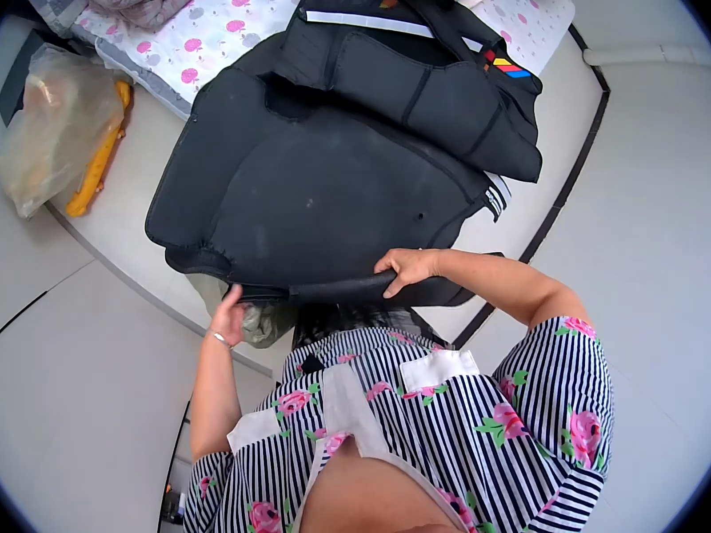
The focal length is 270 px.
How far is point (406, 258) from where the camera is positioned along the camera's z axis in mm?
473

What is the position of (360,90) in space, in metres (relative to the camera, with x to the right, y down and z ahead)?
(0.015, -0.417, 0.553)

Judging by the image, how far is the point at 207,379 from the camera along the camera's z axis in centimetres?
37.8

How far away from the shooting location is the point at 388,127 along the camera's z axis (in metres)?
0.63

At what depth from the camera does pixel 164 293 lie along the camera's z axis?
1320mm

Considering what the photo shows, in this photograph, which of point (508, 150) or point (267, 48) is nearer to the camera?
point (267, 48)

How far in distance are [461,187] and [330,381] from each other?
26.88 inches

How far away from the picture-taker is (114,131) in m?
0.79

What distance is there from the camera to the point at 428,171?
2.263 ft

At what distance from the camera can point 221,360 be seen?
16.40 inches

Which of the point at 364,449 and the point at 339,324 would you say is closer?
the point at 364,449

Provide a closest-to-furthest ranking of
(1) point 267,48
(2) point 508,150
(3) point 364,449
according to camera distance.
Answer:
(3) point 364,449 → (1) point 267,48 → (2) point 508,150

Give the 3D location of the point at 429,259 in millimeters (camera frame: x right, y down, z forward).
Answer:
(125, -12, 449)

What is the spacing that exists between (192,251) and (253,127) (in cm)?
31.9

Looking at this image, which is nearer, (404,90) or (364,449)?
(364,449)

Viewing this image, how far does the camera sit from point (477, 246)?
1.73 metres

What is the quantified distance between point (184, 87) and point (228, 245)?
48.9cm

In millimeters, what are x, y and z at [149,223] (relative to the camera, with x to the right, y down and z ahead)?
(-421, -82, 436)

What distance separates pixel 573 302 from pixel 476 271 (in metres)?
0.17

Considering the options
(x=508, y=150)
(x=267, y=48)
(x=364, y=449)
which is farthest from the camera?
(x=508, y=150)

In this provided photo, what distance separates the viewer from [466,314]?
1929mm

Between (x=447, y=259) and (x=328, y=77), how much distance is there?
0.47 meters

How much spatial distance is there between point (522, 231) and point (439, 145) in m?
1.29
